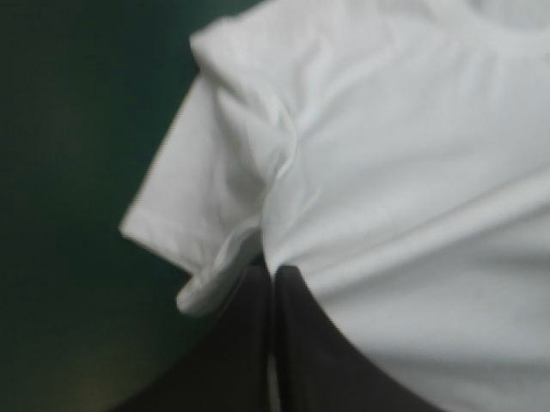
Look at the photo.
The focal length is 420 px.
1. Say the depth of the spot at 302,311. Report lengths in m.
0.090 metres
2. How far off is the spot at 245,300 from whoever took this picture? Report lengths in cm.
9.5 centimetres
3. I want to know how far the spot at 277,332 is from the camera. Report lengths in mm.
102 millimetres
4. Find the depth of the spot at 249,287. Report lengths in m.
0.101 metres
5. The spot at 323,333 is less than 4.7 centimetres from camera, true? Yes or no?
no
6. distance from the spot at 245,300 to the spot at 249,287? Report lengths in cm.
0.7 centimetres
